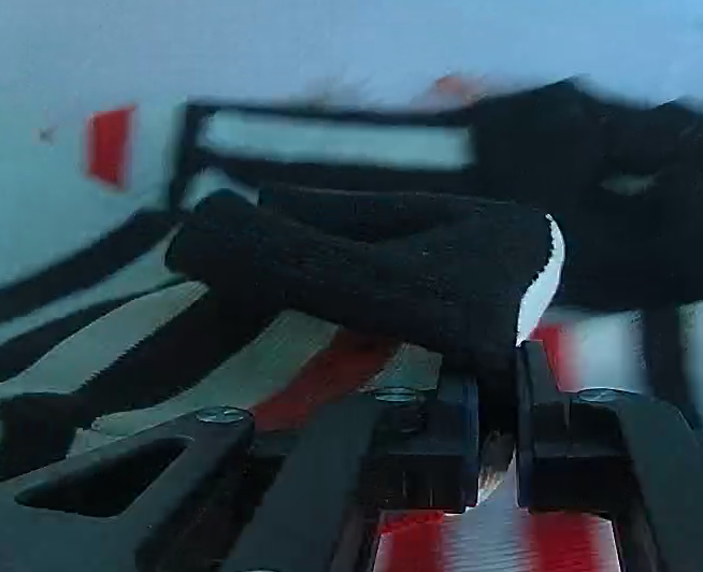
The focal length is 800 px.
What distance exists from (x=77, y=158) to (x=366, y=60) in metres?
0.14

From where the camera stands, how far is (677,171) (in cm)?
27.0

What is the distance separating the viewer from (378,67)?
35.6 cm

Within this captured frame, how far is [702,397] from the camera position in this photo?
0.20 meters

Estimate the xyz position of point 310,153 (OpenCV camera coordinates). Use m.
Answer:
(-0.017, -0.052, 0.314)

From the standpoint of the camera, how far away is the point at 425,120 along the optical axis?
0.32 meters

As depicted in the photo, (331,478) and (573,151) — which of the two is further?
(573,151)

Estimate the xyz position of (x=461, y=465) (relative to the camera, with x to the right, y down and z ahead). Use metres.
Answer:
(0.012, 0.021, 0.092)

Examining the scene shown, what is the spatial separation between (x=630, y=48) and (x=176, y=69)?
219 mm

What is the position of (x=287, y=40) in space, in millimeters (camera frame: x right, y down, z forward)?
(-34, -120, 384)

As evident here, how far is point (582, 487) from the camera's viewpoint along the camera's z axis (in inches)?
3.51

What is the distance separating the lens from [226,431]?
89mm

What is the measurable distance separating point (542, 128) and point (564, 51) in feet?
0.23

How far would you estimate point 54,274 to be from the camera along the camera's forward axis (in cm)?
28.6

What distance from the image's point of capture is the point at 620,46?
340 mm

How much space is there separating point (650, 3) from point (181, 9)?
0.25 meters

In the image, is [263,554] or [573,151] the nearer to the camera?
[263,554]

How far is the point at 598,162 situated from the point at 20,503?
0.821 ft

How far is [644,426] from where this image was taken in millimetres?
84
